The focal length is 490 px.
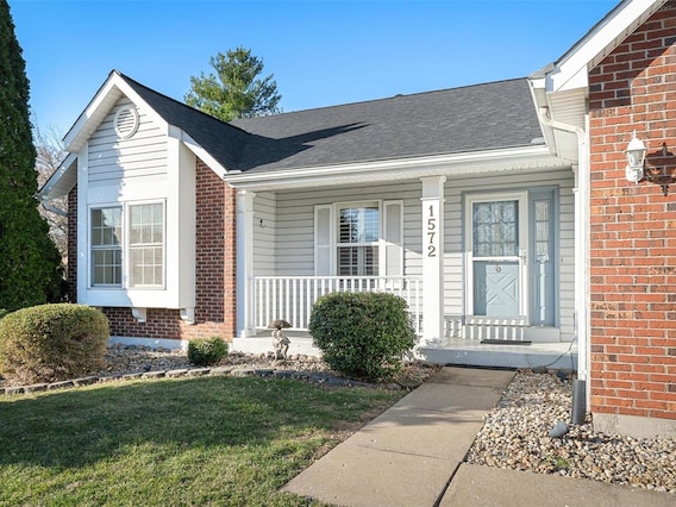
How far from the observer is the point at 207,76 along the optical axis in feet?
97.1

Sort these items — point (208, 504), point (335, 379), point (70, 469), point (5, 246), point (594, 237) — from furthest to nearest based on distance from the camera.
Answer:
1. point (5, 246)
2. point (335, 379)
3. point (594, 237)
4. point (70, 469)
5. point (208, 504)

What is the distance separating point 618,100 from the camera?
13.6 feet

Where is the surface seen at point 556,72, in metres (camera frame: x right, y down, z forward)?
(1.93, -1.61, 4.30)

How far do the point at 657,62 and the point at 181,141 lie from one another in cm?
710

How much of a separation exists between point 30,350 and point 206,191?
380 cm

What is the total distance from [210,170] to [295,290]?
107 inches

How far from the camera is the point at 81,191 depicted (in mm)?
9575

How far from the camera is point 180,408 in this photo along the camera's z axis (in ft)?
16.0

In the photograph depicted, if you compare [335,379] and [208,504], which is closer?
[208,504]

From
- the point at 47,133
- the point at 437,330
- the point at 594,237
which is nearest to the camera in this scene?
the point at 594,237

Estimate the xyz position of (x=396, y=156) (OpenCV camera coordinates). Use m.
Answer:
(0.89, -1.45, 7.32)

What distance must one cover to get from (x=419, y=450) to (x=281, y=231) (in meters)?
6.34

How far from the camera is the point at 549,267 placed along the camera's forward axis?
7.63 metres

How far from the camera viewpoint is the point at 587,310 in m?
4.61

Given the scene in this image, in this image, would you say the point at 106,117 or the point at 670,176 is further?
the point at 106,117

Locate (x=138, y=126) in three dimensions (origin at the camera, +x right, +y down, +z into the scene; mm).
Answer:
(-3657, -2328, 9039)

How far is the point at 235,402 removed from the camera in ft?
16.4

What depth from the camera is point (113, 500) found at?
3043 mm

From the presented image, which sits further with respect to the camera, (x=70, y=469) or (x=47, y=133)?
(x=47, y=133)

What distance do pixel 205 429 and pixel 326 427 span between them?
1.05 meters

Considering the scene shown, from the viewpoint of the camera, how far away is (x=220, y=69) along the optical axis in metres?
29.8

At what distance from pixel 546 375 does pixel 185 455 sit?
4.70 meters
